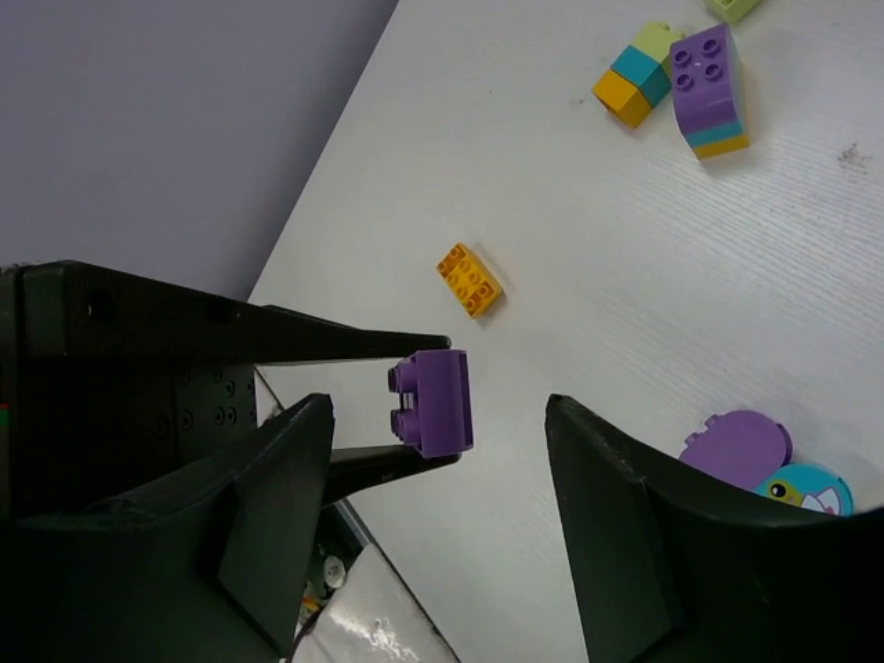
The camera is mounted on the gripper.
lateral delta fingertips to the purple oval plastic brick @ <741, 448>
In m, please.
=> Probably 0.167 m to the right.
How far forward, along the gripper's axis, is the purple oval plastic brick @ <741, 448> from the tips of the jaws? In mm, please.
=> It's 65 mm.
